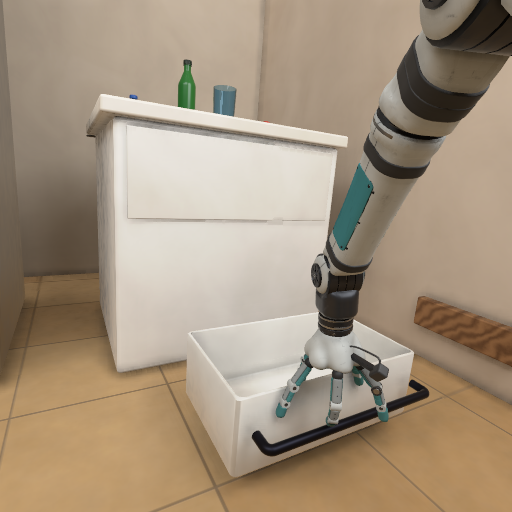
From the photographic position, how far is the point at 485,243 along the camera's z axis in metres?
1.00

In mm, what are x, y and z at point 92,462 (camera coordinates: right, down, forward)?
(-325, 410, 671)

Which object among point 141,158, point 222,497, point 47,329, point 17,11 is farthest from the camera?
point 17,11

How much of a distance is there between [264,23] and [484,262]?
1870 mm

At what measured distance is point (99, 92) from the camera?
67.82 inches

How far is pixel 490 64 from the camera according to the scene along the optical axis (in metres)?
0.26

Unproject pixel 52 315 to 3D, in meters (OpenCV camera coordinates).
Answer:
(-0.796, 0.233, 1.321)

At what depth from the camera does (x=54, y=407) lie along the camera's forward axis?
81.7cm

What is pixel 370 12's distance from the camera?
52.85 inches

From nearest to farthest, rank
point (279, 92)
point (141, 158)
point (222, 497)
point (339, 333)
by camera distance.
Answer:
point (339, 333) → point (222, 497) → point (141, 158) → point (279, 92)

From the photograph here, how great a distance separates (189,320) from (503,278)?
3.030 ft

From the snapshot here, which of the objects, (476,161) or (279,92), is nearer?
(476,161)

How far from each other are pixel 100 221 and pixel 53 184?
2.238 feet

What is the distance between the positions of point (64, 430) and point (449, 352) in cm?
112.6

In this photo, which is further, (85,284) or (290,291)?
(85,284)

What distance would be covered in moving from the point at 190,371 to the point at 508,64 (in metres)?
1.18

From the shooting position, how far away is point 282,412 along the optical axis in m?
0.59

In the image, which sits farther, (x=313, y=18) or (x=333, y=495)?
(x=313, y=18)

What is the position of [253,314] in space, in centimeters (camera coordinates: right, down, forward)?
(-0.8, 19.8, 114.2)

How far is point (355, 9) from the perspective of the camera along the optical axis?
1410 millimetres

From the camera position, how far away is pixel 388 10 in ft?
4.16

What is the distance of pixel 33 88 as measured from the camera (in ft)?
5.23

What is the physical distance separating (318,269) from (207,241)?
1.731 ft
